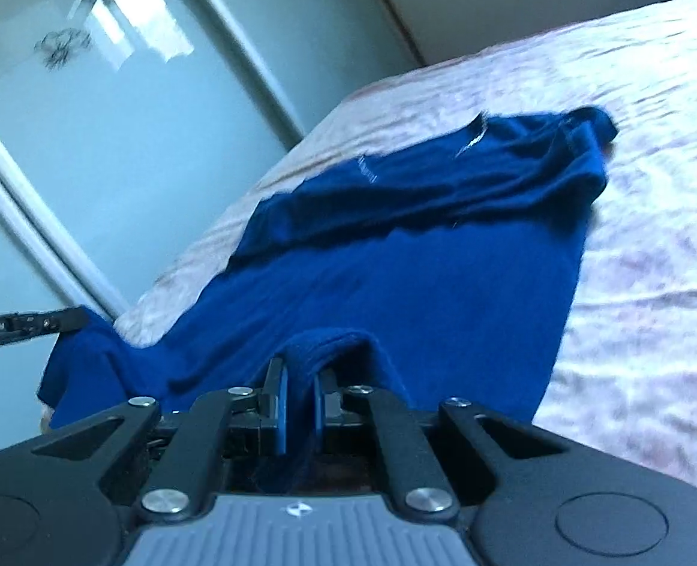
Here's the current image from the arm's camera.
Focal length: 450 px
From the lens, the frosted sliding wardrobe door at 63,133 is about 80.1 centimetres away.
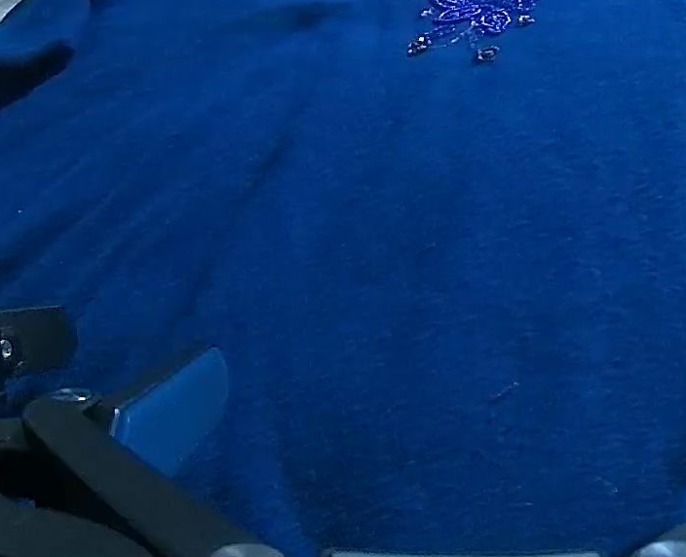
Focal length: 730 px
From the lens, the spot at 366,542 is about 17.4 centimetres away.
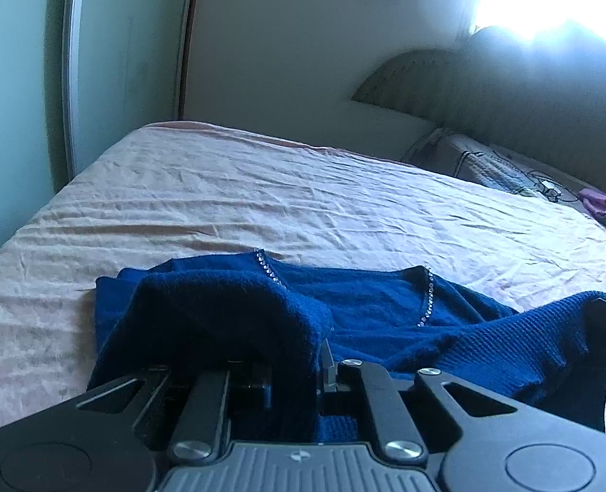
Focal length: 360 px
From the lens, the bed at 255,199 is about 48.2 centimetres away.
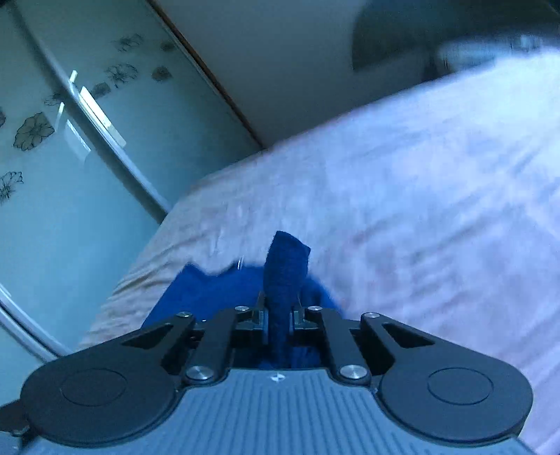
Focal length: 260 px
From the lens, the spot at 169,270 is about 41.6 centimetres away.
